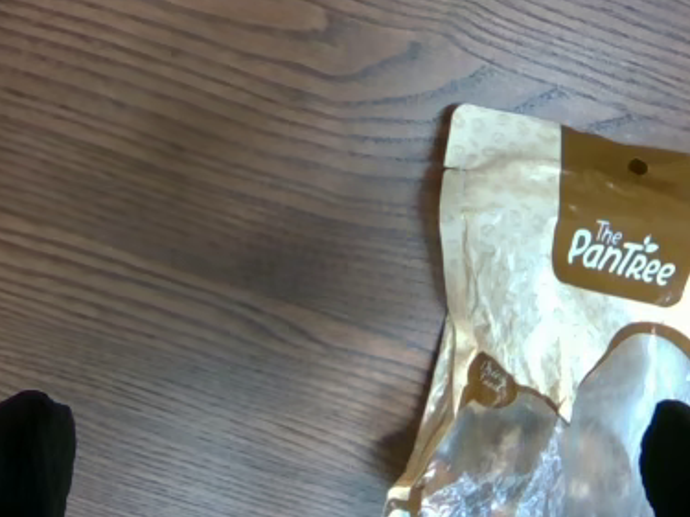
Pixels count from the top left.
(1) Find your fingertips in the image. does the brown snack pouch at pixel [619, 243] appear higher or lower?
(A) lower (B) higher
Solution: B
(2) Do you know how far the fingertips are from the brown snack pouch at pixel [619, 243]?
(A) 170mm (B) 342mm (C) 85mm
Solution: A
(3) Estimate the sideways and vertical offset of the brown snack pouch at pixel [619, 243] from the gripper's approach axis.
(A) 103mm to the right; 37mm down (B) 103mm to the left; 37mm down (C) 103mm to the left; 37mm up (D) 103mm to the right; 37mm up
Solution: A
